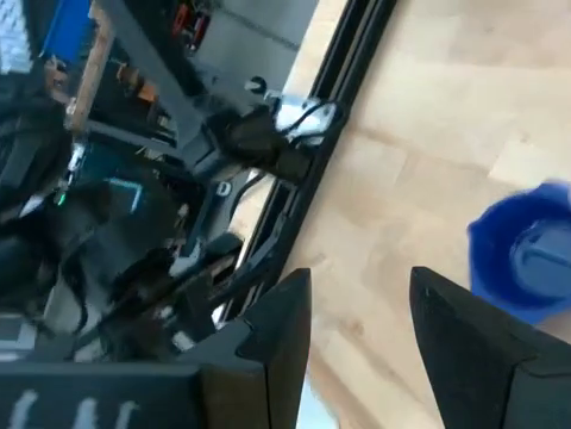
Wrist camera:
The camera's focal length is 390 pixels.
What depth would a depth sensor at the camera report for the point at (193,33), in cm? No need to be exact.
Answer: 381
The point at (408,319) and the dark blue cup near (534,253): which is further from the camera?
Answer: point at (408,319)
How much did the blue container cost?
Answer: I can't tell its price from the photo.
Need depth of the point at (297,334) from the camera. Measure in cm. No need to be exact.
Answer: 8
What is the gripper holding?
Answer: The gripper isn't holding anything; its fingers are open and empty.
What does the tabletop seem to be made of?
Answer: Light-colored wood
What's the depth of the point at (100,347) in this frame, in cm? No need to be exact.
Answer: 28
